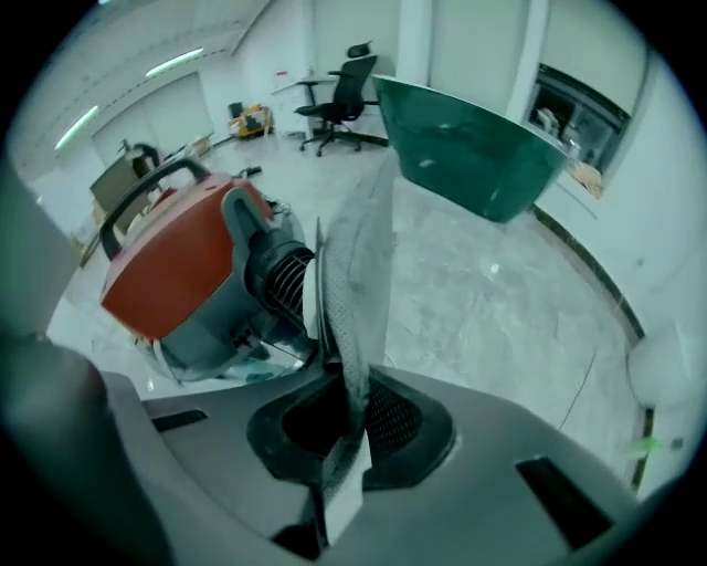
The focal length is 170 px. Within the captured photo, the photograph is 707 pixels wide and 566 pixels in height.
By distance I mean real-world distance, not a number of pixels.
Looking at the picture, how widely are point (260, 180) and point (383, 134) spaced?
1372 millimetres

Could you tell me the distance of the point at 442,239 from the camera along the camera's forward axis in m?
0.69

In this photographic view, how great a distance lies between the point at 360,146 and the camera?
4.545ft

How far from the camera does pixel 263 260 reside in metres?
0.12

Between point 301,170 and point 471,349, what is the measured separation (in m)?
1.53

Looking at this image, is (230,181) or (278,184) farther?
(278,184)

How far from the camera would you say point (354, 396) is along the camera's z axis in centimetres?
7.9

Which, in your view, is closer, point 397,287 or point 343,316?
point 343,316

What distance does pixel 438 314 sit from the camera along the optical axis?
0.50 m

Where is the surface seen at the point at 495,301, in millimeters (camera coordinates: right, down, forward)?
(525, 68, 513)

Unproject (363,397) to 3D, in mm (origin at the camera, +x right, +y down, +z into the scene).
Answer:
(5, 61, 79)

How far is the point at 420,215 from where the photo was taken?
78.5 centimetres

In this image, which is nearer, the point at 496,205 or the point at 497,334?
the point at 497,334

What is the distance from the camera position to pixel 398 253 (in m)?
0.64

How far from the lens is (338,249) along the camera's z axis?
0.333 ft

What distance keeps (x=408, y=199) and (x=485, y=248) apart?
1.595 feet

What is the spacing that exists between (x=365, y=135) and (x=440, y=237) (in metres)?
1.77

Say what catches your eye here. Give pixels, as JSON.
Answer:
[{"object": "office chair", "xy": [347, 82]}, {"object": "green curved counter", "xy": [476, 144]}, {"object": "grey fabric dust bag", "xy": [355, 286]}]
